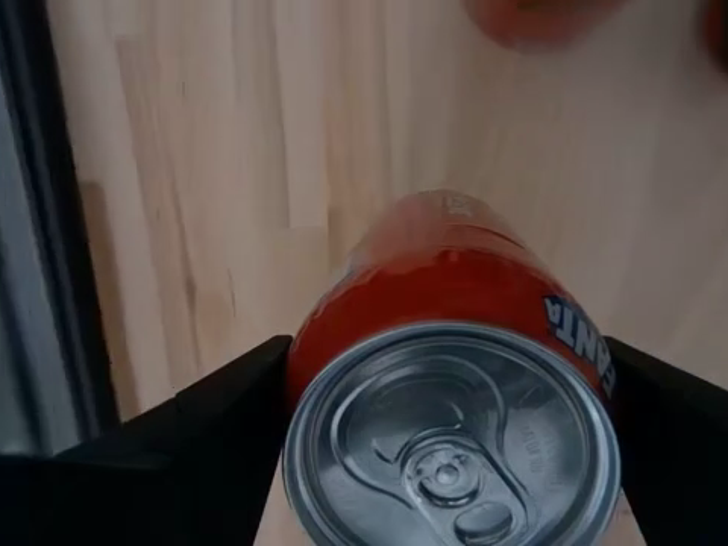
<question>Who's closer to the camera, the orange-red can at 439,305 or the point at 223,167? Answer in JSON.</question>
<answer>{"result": "orange-red can at 439,305"}</answer>
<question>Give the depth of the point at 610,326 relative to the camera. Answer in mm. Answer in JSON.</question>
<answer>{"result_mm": 212}</answer>
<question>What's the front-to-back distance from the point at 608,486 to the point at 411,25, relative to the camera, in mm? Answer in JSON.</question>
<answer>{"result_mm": 161}</answer>
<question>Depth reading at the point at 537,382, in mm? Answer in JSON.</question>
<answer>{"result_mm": 75}</answer>
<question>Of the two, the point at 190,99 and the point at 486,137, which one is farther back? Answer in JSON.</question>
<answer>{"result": "point at 190,99"}</answer>
